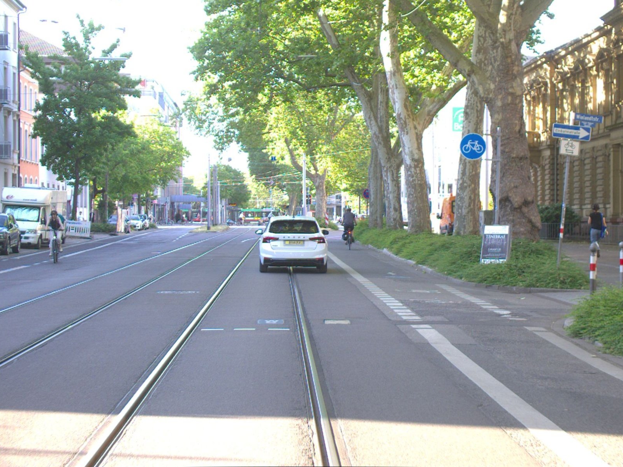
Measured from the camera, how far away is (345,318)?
19.1 metres

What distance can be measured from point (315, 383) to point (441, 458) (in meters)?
3.47

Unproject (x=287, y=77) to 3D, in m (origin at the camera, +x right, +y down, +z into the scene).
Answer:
(-1.26, -8.06, 69.34)

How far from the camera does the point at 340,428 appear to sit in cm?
942

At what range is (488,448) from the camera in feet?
28.5

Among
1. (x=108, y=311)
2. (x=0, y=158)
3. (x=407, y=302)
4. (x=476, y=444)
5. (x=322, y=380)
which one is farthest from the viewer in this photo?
(x=0, y=158)

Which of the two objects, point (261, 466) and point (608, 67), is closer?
point (261, 466)

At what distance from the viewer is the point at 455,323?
18.1 m

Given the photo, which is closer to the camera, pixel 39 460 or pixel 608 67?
pixel 39 460

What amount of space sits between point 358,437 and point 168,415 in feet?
5.53

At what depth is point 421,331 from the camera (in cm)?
1690

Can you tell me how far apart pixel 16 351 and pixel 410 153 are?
1860 inches

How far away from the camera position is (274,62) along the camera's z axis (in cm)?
7103

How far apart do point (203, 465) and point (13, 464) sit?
3.73 feet

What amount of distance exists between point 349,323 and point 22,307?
574 cm

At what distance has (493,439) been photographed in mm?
9138

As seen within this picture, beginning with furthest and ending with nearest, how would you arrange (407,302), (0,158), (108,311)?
(0,158), (407,302), (108,311)

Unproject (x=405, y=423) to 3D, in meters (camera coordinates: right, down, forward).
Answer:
(0.68, 1.36, 9.63)

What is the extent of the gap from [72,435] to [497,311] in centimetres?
1232

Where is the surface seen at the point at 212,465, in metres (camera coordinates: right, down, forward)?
(-0.59, 1.37, 7.93)

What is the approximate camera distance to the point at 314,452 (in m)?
8.44

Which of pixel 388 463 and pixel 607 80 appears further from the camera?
pixel 607 80

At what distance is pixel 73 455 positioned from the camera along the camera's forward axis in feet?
27.3
